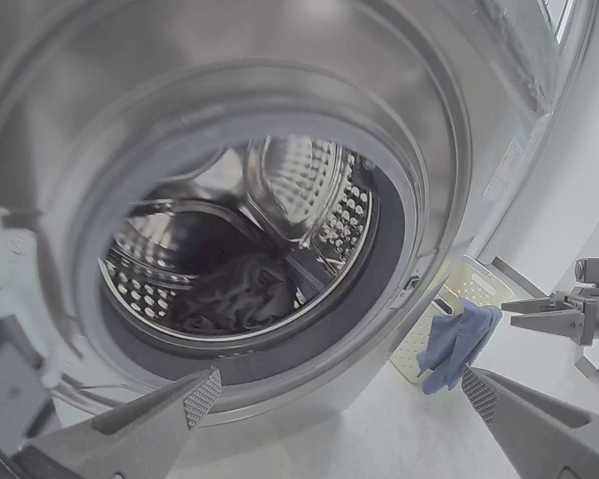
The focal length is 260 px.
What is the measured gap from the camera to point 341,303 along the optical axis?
1.152 feet

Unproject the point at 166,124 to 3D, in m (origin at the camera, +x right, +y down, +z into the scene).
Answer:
(-0.065, -0.054, 0.111)

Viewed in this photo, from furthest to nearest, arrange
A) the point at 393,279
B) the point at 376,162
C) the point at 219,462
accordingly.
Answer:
1. the point at 219,462
2. the point at 393,279
3. the point at 376,162

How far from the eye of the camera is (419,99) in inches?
6.24

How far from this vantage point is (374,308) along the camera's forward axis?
12.16 inches

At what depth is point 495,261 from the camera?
6.238 feet

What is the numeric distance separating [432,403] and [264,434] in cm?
55.8

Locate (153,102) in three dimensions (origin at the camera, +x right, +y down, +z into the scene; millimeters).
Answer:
(-69, -63, 104)

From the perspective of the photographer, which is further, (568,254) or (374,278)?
(568,254)

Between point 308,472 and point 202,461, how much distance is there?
22.4cm

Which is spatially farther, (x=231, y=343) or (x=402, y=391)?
(x=402, y=391)

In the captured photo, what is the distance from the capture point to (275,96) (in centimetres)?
12.5

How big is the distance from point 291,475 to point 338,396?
21.6 centimetres

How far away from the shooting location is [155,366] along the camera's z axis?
224mm

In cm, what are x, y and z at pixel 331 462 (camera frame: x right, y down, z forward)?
(5.7, 50.6, 46.2)

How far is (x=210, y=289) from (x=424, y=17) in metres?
0.406

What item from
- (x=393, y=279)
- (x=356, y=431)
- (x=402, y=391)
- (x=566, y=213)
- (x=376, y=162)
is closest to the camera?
(x=376, y=162)

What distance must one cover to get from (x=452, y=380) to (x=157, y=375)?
68.8cm

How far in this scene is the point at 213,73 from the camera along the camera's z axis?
108 mm

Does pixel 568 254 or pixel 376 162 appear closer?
pixel 376 162

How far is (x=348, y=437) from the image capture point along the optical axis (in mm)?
525

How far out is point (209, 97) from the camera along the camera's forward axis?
0.114 metres

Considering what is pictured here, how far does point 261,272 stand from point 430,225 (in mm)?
247
